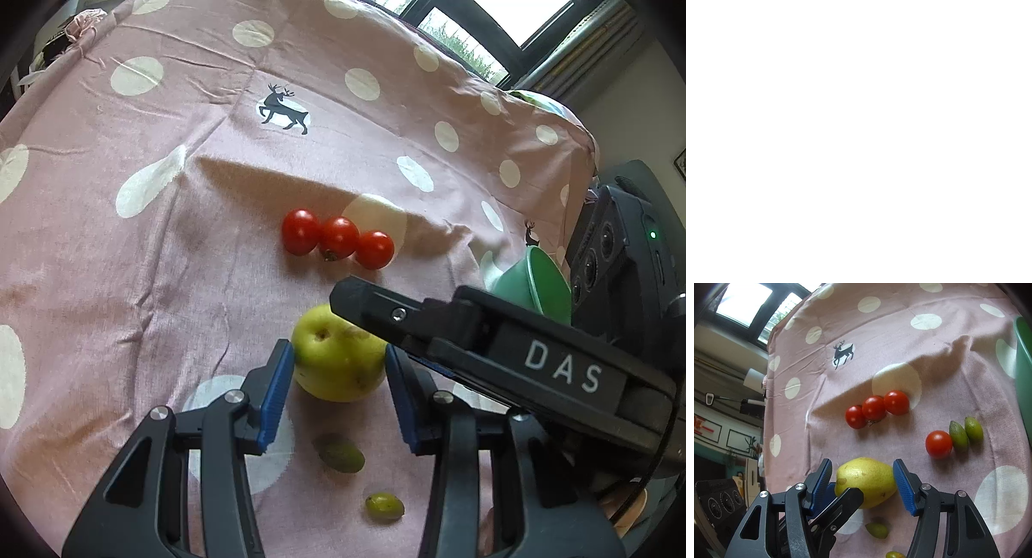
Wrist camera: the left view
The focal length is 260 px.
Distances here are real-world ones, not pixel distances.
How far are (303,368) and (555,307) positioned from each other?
379mm

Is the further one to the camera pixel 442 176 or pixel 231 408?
pixel 442 176

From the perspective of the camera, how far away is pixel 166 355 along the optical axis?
10.2 centimetres

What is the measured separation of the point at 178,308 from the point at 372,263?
139 millimetres

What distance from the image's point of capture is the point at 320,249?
0.19 m

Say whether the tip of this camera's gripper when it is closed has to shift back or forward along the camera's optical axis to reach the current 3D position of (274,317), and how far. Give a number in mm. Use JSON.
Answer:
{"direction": "forward", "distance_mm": 24}

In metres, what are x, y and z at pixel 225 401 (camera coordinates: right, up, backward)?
(-0.037, -0.038, -0.070)

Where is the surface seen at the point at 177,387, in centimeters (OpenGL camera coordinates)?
(-8.0, -5.1, -10.0)

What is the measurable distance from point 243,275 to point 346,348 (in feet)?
0.28

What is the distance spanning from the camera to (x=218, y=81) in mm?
215

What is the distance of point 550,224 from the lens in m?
0.49

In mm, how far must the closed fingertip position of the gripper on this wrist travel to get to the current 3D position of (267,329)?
49

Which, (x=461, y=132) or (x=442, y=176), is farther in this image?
(x=461, y=132)

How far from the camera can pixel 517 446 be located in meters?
0.05

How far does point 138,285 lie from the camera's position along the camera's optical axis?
0.10 meters

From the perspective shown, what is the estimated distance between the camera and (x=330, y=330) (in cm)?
11.0

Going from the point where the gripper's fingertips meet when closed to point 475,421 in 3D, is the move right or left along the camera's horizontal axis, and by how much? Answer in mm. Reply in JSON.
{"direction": "right", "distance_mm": 39}

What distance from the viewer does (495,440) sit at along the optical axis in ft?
0.20

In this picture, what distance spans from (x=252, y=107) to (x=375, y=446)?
1.057 ft

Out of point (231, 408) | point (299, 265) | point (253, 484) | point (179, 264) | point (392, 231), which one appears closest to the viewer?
point (231, 408)

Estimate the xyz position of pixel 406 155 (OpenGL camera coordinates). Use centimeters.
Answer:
(9.1, 18.2, -34.5)

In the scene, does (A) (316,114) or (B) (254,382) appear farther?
(A) (316,114)

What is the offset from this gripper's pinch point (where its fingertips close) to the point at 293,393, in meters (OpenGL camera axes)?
(-0.028, -0.028, -0.008)

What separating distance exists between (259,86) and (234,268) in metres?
0.24

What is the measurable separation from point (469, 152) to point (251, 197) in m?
0.47

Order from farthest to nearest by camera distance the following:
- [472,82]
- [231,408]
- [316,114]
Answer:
[472,82], [316,114], [231,408]

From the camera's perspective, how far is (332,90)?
30.3 cm
